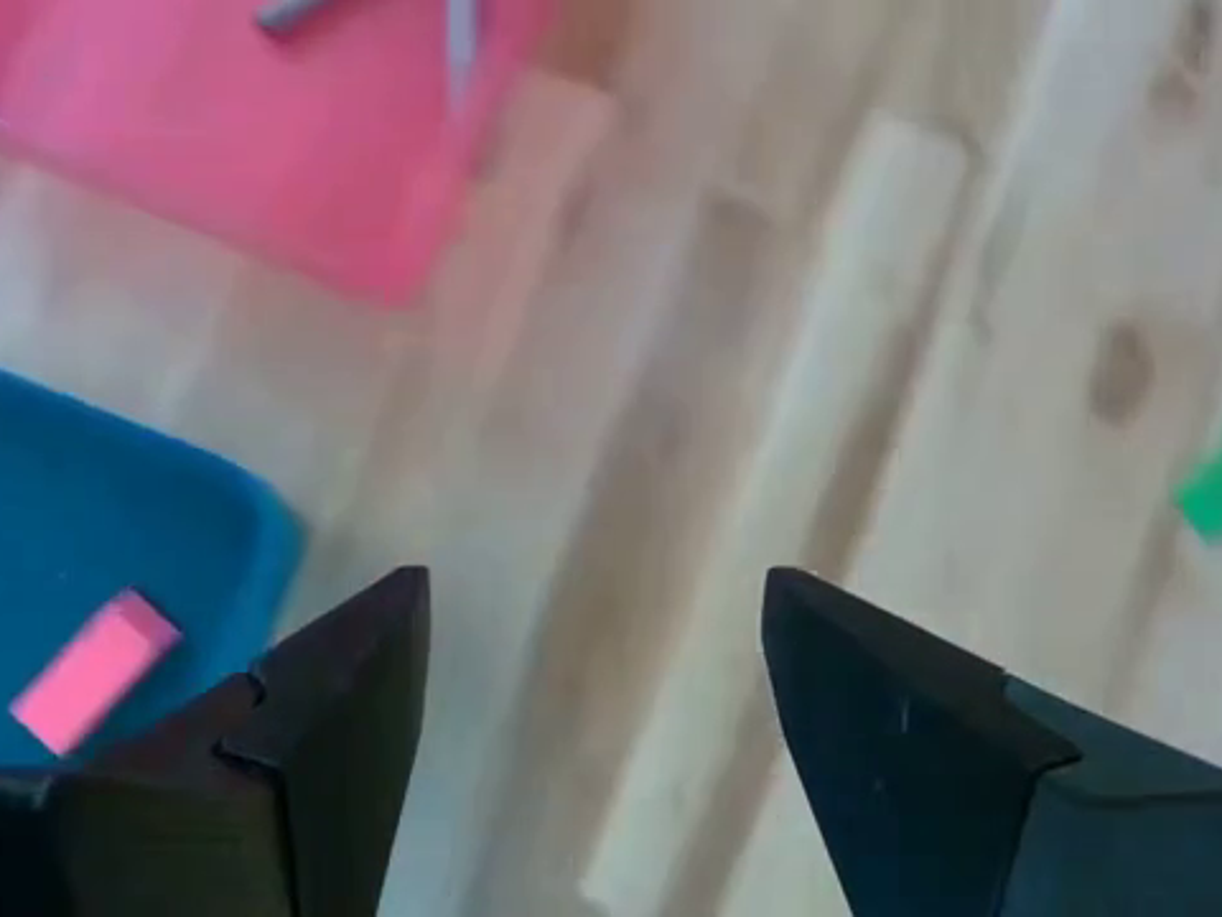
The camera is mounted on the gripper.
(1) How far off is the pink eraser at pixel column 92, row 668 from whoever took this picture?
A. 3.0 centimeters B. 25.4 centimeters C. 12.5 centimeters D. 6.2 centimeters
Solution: B. 25.4 centimeters
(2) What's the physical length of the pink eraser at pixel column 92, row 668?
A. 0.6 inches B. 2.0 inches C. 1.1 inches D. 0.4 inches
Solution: B. 2.0 inches
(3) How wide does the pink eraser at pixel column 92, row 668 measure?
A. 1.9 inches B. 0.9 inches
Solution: B. 0.9 inches
